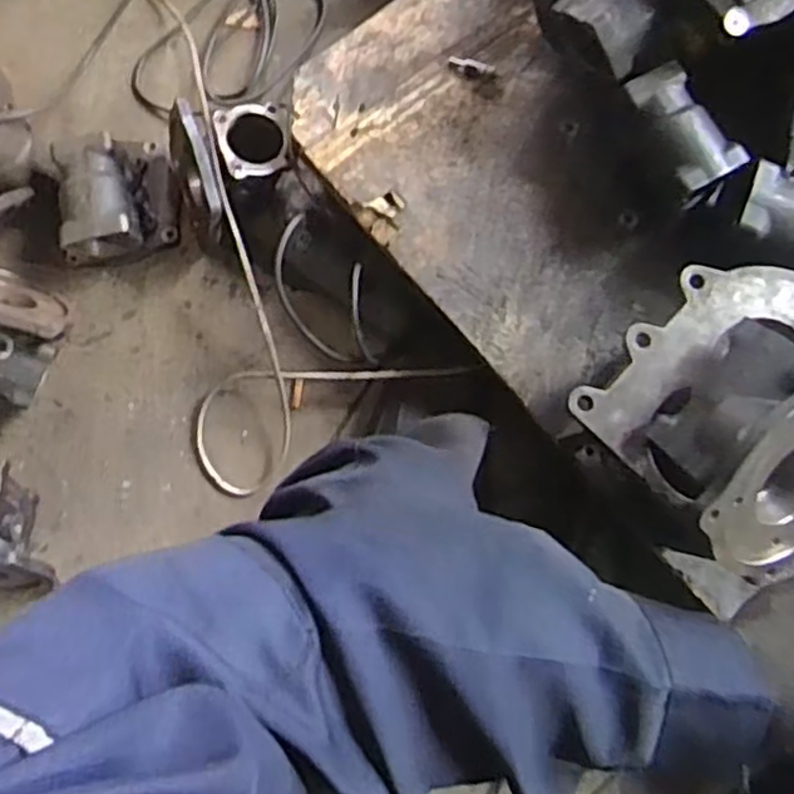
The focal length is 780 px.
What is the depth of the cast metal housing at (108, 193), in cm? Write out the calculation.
Edge pixels: (102, 133), (102, 266)
Actual size ≈ 14.9 cm
Apparent size = 266 − 133 = 133 px
Depth = focal length × actual size / apparent size = 780 × 14.9 / 133 = 87.4 cm
